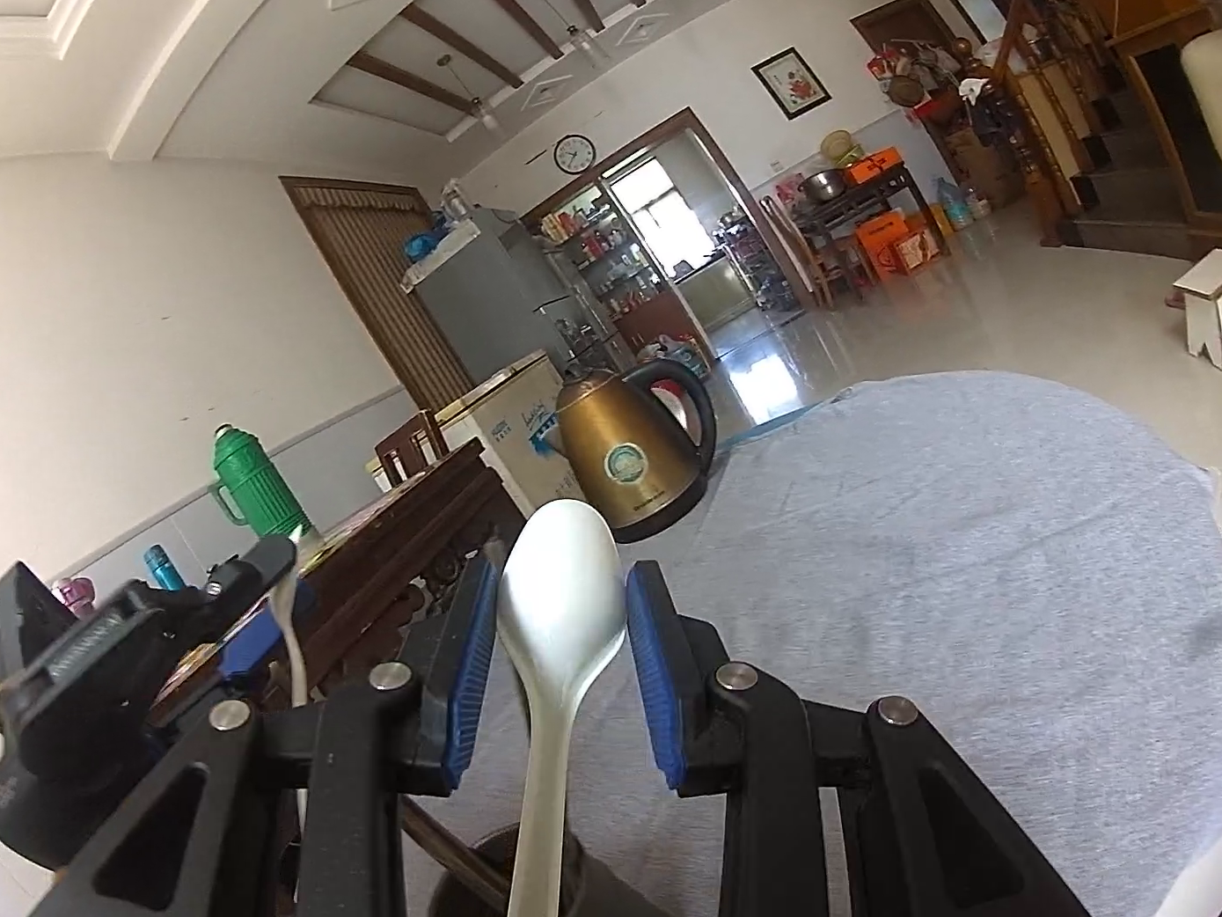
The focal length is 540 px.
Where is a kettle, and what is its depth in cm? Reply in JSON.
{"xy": [641, 473], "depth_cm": 65.3}
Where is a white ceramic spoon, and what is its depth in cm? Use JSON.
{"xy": [563, 588], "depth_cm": 12.6}
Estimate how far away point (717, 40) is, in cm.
348.2
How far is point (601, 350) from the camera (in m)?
3.513
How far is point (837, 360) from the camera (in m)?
2.587
